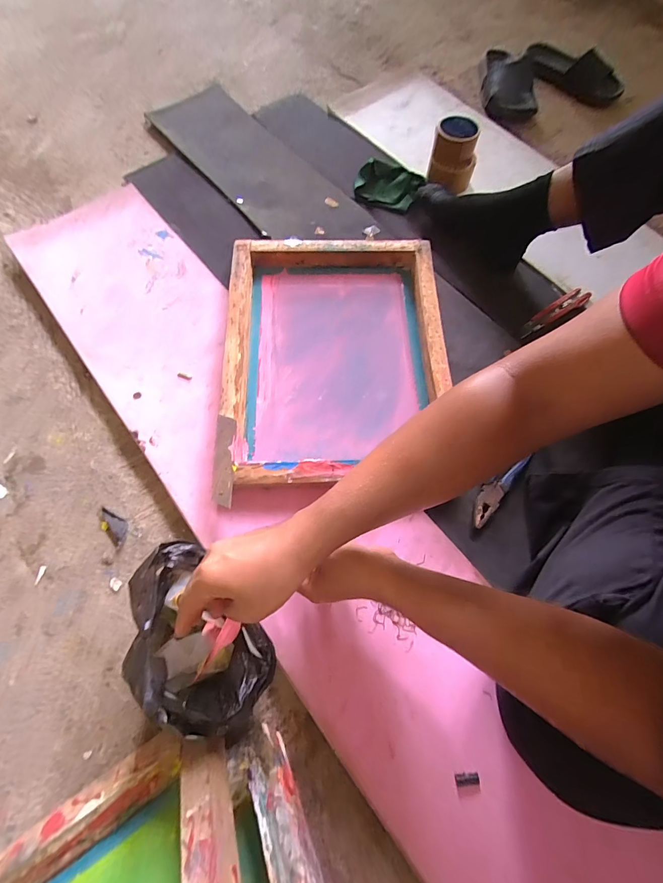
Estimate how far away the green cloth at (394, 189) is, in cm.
76.1
